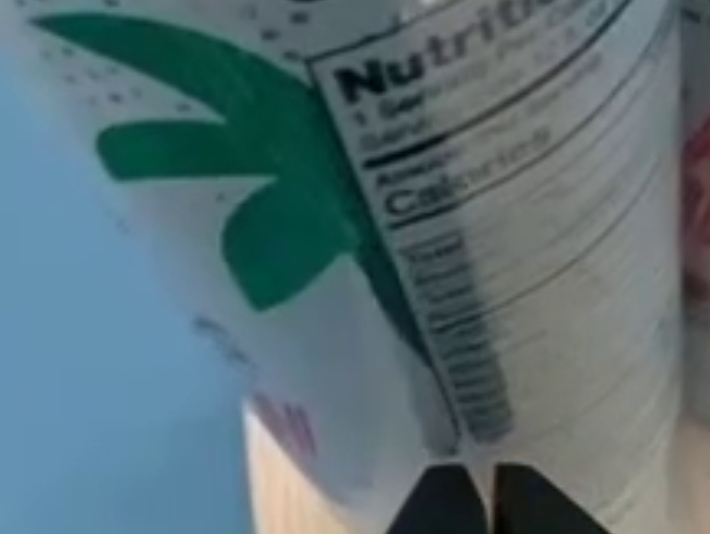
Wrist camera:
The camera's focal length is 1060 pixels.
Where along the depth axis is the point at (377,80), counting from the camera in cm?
7.3cm.

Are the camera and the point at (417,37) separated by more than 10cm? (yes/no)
No.

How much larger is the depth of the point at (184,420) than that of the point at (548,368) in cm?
16.2cm.

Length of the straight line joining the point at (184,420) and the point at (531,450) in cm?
16.3cm.

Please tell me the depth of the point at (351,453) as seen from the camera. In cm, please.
12.2cm.

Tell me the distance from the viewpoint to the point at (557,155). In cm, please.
8.5cm.

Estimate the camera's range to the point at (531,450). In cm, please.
12.0cm.

